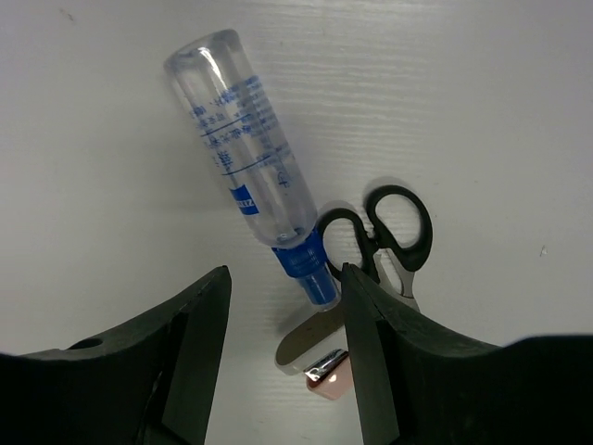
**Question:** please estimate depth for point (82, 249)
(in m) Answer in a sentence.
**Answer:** The depth is 0.190 m.

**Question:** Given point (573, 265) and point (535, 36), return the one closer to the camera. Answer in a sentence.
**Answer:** The closer one is point (535, 36).

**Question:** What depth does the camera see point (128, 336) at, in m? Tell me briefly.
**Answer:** 0.079 m from the camera.

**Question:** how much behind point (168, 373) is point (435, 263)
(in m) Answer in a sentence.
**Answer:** It's 0.124 m deeper.

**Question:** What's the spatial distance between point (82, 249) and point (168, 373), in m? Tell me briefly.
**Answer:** Somewhere around 0.142 m.

